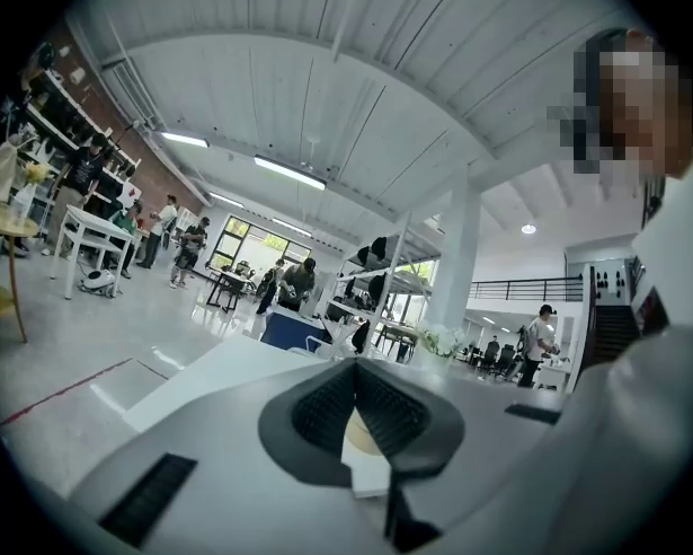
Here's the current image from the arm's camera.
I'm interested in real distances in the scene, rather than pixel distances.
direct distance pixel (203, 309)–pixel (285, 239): 2.68 meters
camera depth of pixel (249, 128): 1.85 meters
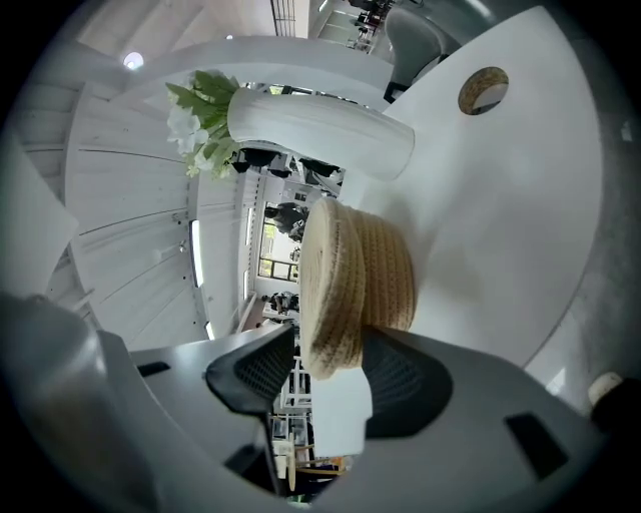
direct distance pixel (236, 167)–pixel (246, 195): 2.94 meters
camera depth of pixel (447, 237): 0.10 meters
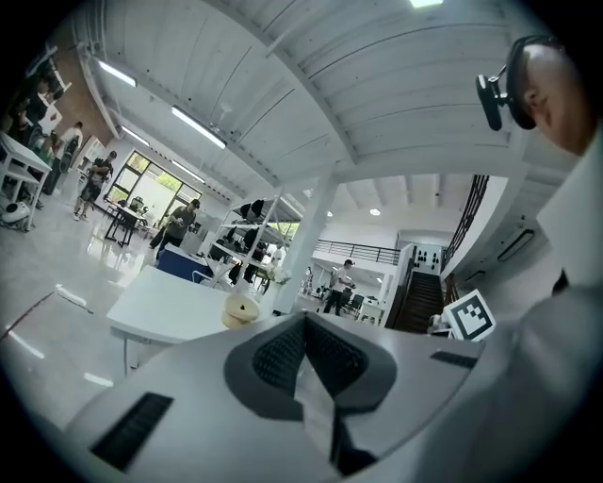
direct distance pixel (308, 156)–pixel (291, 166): 0.49 meters
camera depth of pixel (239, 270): 1.44 meters
